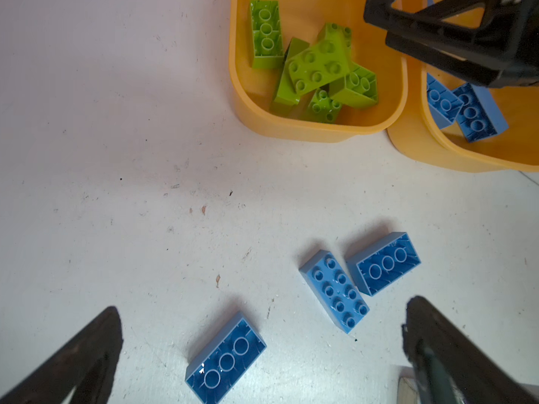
Which way, leftward or rightward in the camera's view, must the lime green lego at (264, 16) be slid to knock into the blue lego at (386, 261)? Return JSON.
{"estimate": "rightward"}
Scanning the camera image from right to left, does the blue lego at (386, 261) show up earlier than the gripper? Return JSON.
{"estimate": "yes"}
